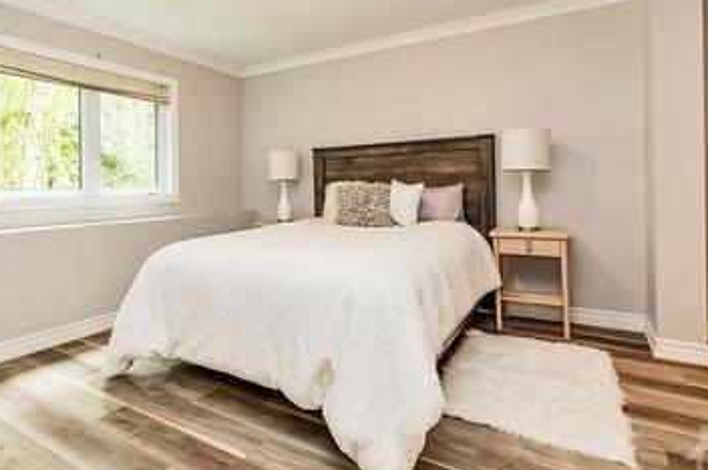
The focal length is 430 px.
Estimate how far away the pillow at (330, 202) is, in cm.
368.8
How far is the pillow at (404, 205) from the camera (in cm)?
329.3
